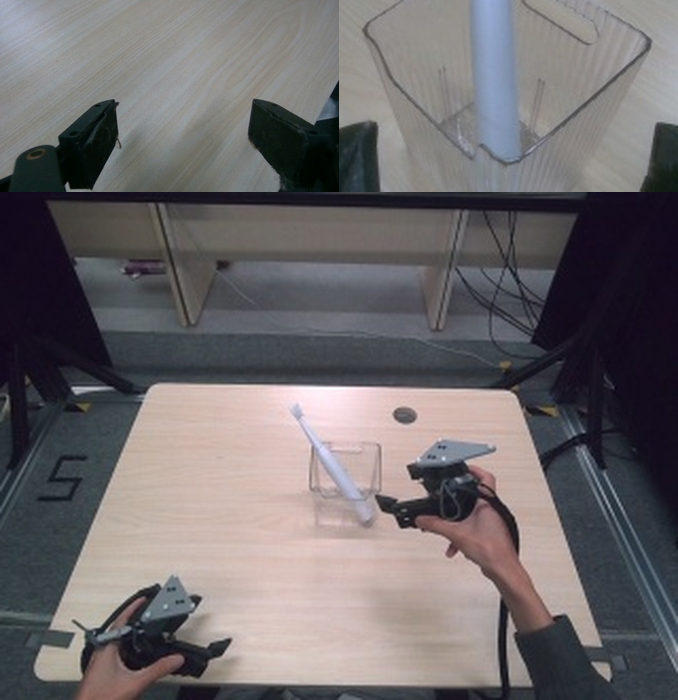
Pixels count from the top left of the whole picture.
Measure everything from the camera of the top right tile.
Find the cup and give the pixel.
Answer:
(519, 126)

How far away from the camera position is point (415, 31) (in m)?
0.22

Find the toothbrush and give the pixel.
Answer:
(494, 72)

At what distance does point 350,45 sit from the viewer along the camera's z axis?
1.105 feet

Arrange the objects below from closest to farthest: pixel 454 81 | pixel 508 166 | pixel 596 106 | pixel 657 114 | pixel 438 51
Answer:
pixel 508 166
pixel 596 106
pixel 438 51
pixel 454 81
pixel 657 114

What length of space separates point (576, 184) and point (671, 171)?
0.17 meters

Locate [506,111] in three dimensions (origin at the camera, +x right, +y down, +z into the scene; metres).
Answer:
(-0.001, 0.009, 0.209)

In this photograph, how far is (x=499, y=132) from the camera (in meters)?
0.21

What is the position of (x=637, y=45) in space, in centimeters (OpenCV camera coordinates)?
(5.8, -2.3, 18.4)

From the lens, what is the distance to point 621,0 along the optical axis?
0.40 metres

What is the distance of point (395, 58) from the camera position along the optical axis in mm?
218

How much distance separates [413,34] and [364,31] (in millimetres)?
35

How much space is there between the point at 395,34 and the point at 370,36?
0.02 meters

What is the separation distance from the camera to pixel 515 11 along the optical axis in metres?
0.24

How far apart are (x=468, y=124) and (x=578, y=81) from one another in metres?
0.10

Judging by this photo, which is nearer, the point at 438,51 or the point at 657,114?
the point at 438,51

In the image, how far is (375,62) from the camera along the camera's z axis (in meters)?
0.20

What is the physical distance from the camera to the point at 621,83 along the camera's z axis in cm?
17.7

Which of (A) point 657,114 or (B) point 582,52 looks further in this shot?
(A) point 657,114
